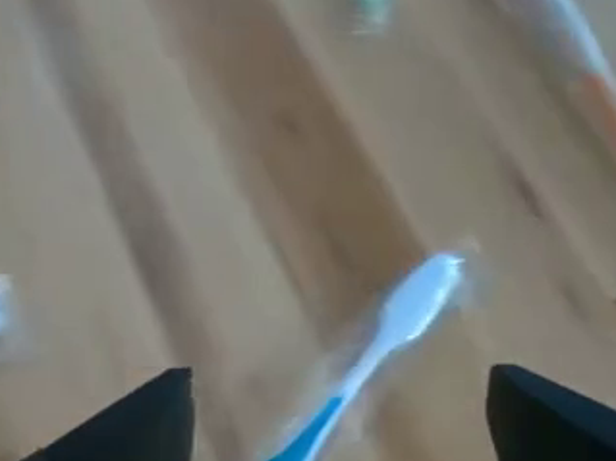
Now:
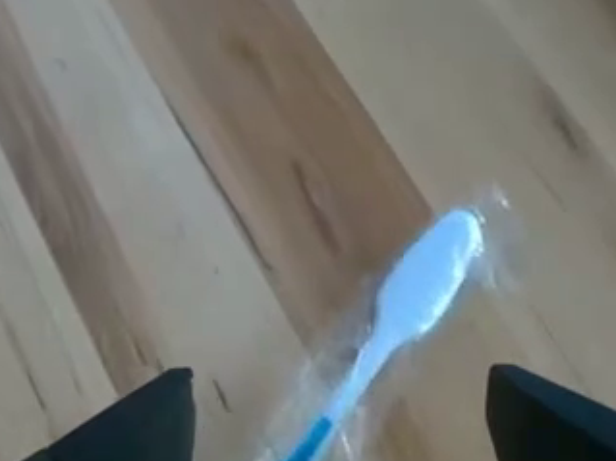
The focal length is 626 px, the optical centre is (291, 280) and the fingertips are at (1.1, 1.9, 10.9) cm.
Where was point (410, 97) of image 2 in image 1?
[412, 165]
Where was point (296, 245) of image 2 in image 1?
[320, 272]
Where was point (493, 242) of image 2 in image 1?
[468, 278]
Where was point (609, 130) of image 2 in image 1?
[561, 200]
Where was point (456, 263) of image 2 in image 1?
[439, 292]
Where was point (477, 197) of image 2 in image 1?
[459, 243]
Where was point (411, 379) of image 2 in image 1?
[402, 375]
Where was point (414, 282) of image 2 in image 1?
[407, 304]
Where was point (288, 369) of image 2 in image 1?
[310, 360]
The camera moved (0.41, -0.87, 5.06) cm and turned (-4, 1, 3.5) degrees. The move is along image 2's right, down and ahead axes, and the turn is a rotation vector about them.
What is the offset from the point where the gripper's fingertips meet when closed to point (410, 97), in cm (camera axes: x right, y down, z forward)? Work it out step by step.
In image 1: (412, 165)
Lens distortion: small
Corrected for the turn = (412, 165) rotated by (4, -1, -3.5) degrees = (394, 113)
Shift in x = 394 - 410 = -16 px
Pixels from centre = 394 - 291 = 103 px
Depth = (focal length * move right - pixels from centre * move ahead) / shift = (626 * 0.41 - 103 * 5.06) / (-16) = (256.66 - 521.18) / (-16) = -264.52 / (-16) = 16.5 cm
Right of the camera = (x - centre x) * depth / focal length = (410 - 291) * 16.5 / 626 = 3.1 cm
Down from the camera = (y - centre y) * depth / focal length = (97 - 280) * 16.5 / 626 = -4.8 cm
From the fingertips = (right, down, depth) - fingertips = (3.1, -4.8, 16.5) - (1.1, 1.9, 10.9) = (2.0, -6.7, 5.6) cm
Is that point where the fingertips would close? no
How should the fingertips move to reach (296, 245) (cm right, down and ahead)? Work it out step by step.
In image 1: (320, 272)
Lens distortion: small
Corrected for the turn = (320, 272) rotated by (4, -1, -3.5) degrees = (307, 227)
Shift in y = 227 - 245 = -18 px
Pixels from centre = 227 - 280 = -53 px
Depth = (focal length * move down - pixels from centre * move ahead) / shift = (626 * (-0.87) - (-53) * 5.06) / (-18) = (-544.62 - (-268.18)) / (-18) = -276.44 / (-18) = 15.4 cm
Right of the camera = (x - centre x) * depth / focal length = (296 - 291) * 15.4 / 626 = 0.1 cm
Down from the camera = (y - centre y) * depth / focal length = (245 - 280) * 15.4 / 626 = -0.9 cm
From the fingertips = (right, down, depth) - fingertips = (0.1, -0.9, 15.4) - (1.1, 1.9, 10.9) = (-1.0, -2.8, 4.5) cm
Is that point where the fingertips would close? no
